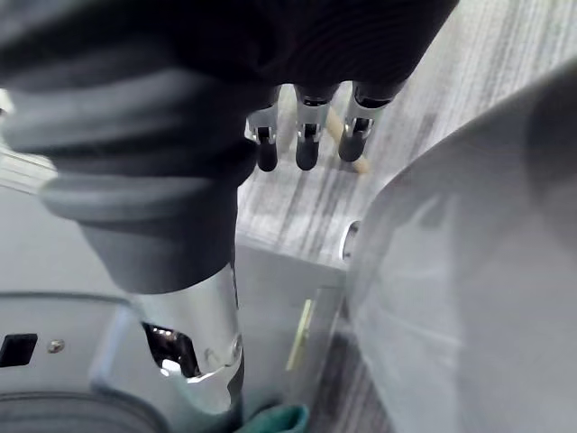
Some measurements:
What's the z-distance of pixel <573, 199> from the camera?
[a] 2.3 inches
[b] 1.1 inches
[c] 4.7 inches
c

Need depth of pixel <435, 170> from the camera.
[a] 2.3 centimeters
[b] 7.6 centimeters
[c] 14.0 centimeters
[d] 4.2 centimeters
c

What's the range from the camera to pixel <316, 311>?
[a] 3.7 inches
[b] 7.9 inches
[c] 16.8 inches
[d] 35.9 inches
c

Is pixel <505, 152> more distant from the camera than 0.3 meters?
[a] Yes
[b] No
b

